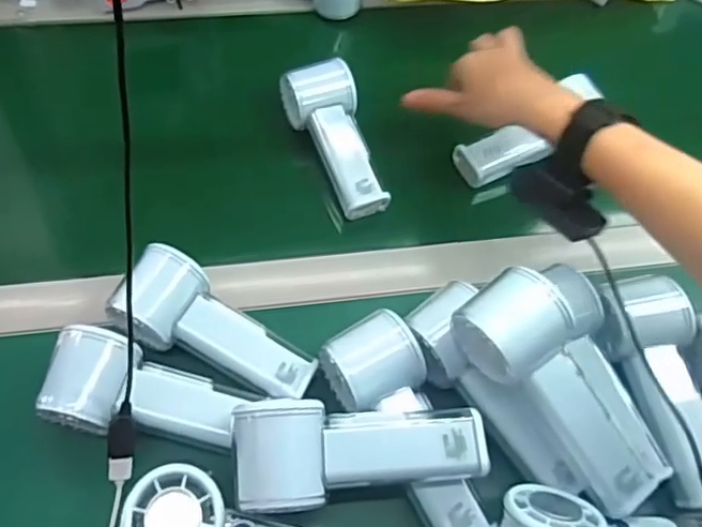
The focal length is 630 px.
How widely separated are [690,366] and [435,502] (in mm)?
222

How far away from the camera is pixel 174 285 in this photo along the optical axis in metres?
0.439

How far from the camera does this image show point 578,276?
0.492m

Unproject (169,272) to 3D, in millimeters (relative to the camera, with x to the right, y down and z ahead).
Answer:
(-131, 6, 442)

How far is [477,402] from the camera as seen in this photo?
1.516 ft

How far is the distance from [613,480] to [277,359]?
0.733ft

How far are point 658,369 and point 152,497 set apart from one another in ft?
1.195

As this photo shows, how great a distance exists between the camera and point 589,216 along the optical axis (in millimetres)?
453

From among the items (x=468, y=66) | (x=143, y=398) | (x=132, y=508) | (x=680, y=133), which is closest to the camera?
(x=132, y=508)

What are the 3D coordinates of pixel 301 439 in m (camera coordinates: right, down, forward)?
(-0.031, 0.102, 0.388)

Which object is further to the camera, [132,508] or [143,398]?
[143,398]

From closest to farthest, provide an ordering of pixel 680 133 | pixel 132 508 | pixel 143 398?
pixel 132 508, pixel 143 398, pixel 680 133

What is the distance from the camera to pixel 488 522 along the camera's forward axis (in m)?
0.432

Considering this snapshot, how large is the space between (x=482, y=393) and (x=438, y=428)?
64 mm

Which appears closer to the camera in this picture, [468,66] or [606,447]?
[606,447]

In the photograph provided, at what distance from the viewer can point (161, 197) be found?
854 millimetres

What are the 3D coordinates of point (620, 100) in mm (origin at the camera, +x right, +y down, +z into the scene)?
(394, -245, 944)

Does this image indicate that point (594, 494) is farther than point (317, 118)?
No

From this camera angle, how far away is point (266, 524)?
0.396 metres

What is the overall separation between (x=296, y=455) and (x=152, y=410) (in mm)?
104

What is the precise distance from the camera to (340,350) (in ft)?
1.443

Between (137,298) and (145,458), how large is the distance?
104 millimetres

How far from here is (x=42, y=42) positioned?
696 millimetres
